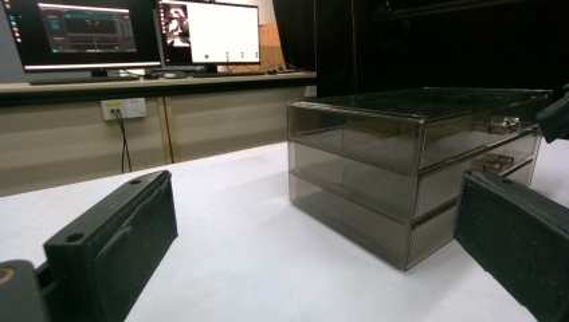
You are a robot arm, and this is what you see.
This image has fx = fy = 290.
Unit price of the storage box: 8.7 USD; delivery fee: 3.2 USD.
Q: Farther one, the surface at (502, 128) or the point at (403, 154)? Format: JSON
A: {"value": "surface at (502, 128)"}
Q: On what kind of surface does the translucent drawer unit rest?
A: The translucent drawer unit rests on a white tabletop.
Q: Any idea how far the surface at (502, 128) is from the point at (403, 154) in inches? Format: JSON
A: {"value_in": 4.6}
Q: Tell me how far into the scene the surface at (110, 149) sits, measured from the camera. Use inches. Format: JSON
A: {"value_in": 41.9}
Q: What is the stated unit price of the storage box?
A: The stated unit price of the storage box is 8.7 USD.
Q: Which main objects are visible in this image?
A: Drawer unit, gripper fingers, two monitors, desk, wall socket, cables, white table.
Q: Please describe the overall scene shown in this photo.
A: A translucent, grey-tinted unit with three tiers stands on a white surface, with two dark gripper fingers visible in the foreground. Behind it, a desk against the wall holds two switched-on monitors, and cables hang from a wall socket below.
